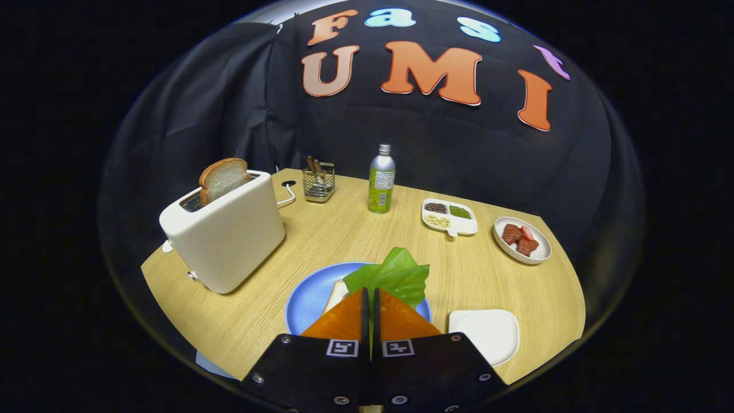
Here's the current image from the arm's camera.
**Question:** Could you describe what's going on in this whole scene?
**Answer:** A gripper reaches over a wooden table laid out with kitchen appliances, dishes and food, as if a simple meal is being put together. Behind the table hangs a dark cloth decorated with colourful letters.

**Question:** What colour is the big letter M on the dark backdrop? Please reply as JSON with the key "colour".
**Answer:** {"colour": "orange"}

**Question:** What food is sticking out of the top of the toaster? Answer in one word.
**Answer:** Bread

**Question:** what is distance of the tabletop at (x=344, y=235) to the camera
Report lengths in centimetres. A rough figure will do. Answer in JSON.
**Answer:** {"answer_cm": 40}

